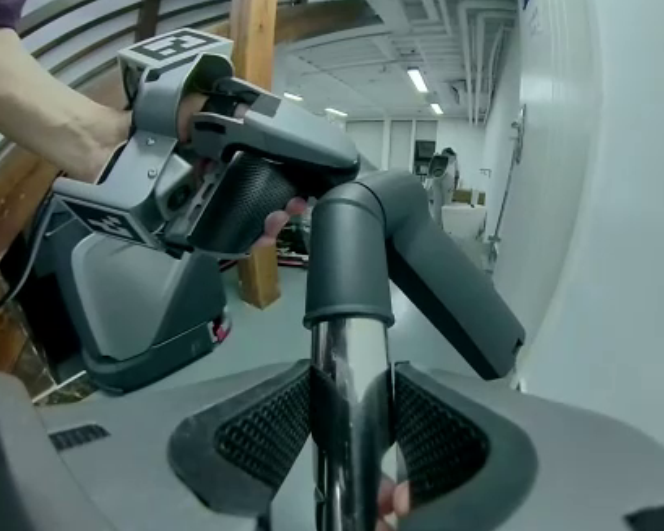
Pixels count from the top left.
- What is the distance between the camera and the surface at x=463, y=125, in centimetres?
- 425.7 cm.
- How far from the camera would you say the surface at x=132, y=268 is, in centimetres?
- 69.1 cm.
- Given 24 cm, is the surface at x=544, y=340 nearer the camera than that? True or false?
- False.
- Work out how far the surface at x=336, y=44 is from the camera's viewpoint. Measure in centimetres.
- 269.8 cm.
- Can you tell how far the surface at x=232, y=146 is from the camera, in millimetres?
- 138 mm.
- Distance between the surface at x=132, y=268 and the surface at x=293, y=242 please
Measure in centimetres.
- 134.1 cm.
